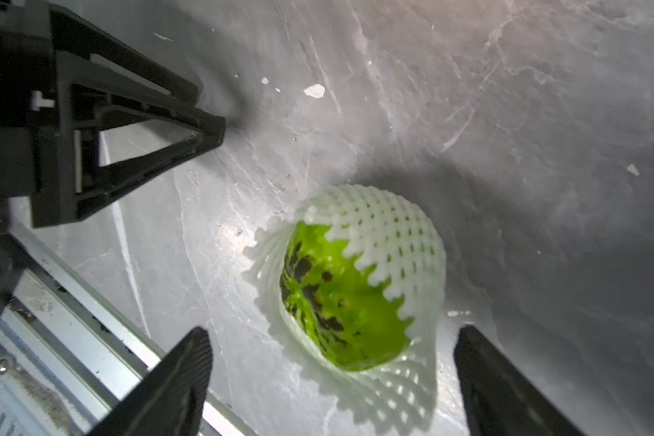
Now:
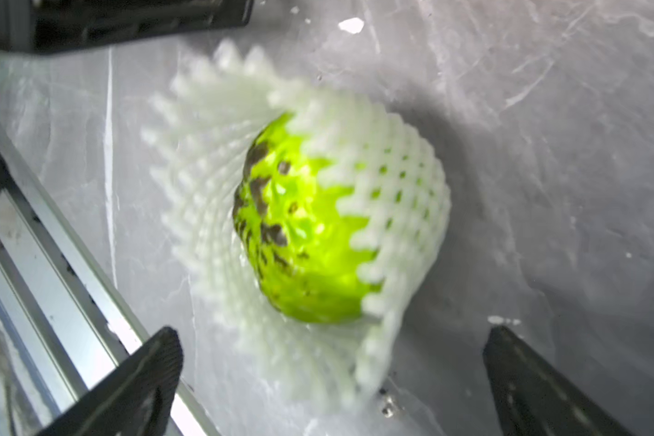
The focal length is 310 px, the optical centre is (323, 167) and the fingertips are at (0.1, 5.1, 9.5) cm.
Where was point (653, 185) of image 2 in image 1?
[551, 198]
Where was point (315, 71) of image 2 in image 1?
[290, 134]
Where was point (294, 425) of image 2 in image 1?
[315, 417]
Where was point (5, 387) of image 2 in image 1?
out of view
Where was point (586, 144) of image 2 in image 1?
[504, 173]
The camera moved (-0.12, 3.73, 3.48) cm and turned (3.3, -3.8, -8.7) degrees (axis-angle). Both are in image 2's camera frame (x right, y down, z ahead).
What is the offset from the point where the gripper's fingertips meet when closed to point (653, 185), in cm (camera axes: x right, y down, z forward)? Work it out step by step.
Match in image 1: (551, 198)
Lens distortion: small
With the camera's turn undone = (551, 198) rotated by (-3.3, 3.8, 8.7) degrees = (578, 256)
Disparity in x = 578 - 653 = -75 px
Pixels from centre = 578 - 323 = 255 px
Depth = (focal length · move right - pixels from centre · move ahead) / disparity = (310 · (-0.12) - 255 · 3.48) / (-75) = (-37.2 - 887.4) / (-75) = -924.6 / (-75) = 12.3 cm
Right of the camera = (x - centre x) · depth / focal length = (653 - 323) · 12.3 / 310 = 13.1 cm
Down from the camera = (y - centre y) · depth / focal length = (185 - 167) · 12.3 / 310 = 0.7 cm
Offset = (right, down, depth) - fingertips = (13.1, 0.7, 12.3) - (0.1, 5.1, 9.5) = (13.0, -4.4, 2.8) cm
If I closed now, would that point be between the fingertips? no
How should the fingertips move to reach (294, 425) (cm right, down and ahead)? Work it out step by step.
Match in image 1: (315, 417)
Lens distortion: small, but non-square pixels can throw off triangulation
Estimated depth ≈ 14.1 cm
Right of the camera ≈ -1.3 cm
Down from the camera ≈ 10.9 cm
Offset = (right, down, depth) - fingertips = (-1.3, 10.9, 14.1) - (0.1, 5.1, 9.5) = (-1.4, 5.8, 4.6) cm
If I closed now, would that point be between the fingertips? no
